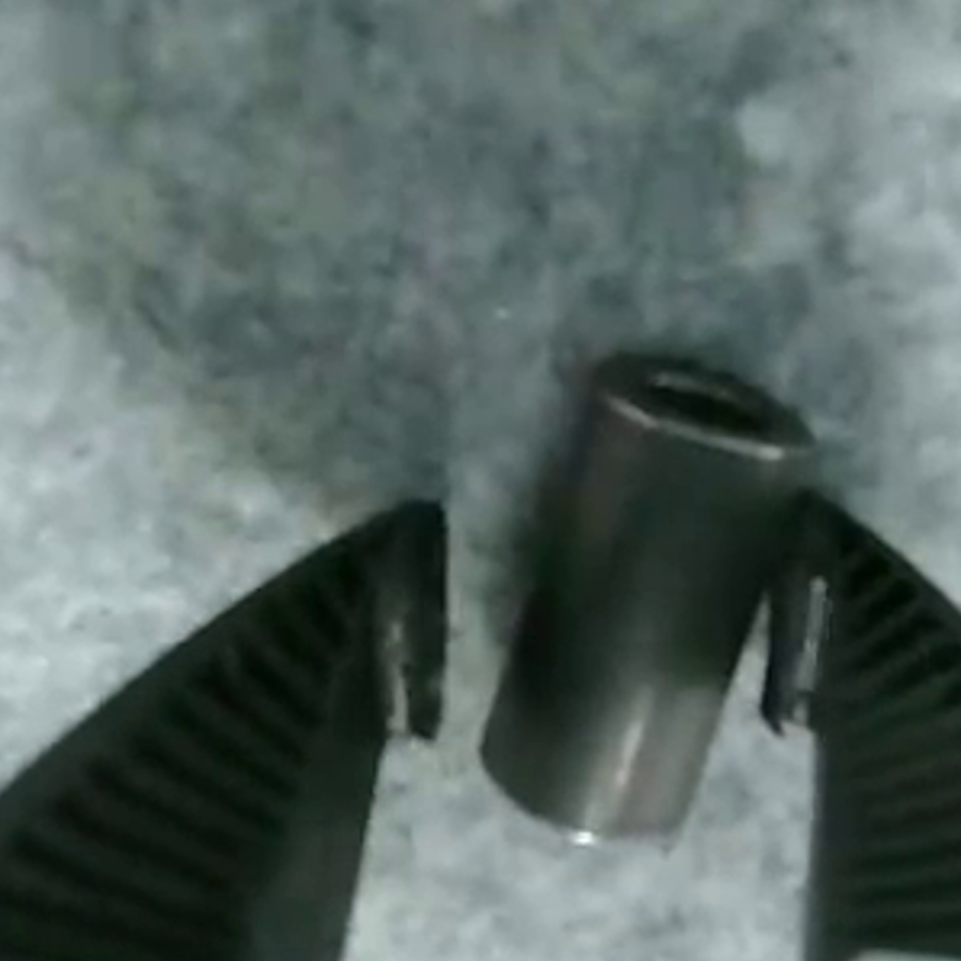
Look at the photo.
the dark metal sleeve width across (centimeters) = 1.8
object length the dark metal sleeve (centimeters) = 3.7
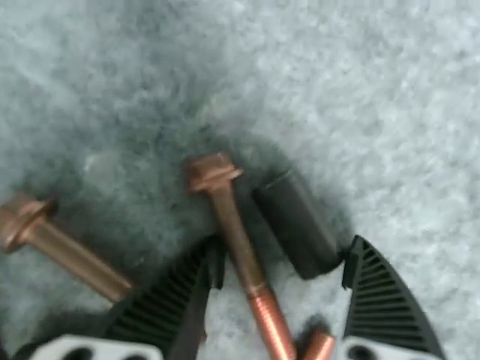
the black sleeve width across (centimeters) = 1.6
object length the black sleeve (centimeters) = 3.5
